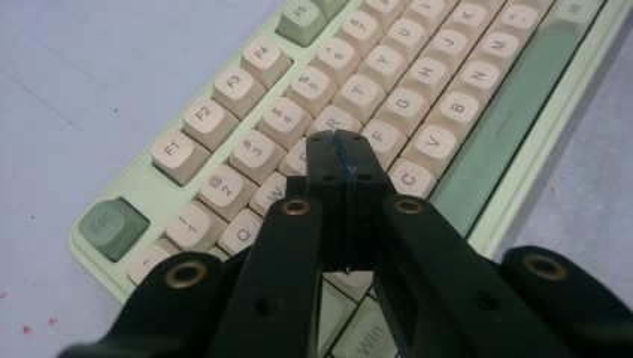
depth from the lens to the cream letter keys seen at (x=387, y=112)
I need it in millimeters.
Maybe 133 millimeters.
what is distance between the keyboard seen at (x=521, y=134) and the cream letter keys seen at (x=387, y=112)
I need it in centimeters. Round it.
~5 centimeters
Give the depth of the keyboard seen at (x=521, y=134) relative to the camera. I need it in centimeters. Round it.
The keyboard seen at (x=521, y=134) sits about 13 centimeters away.
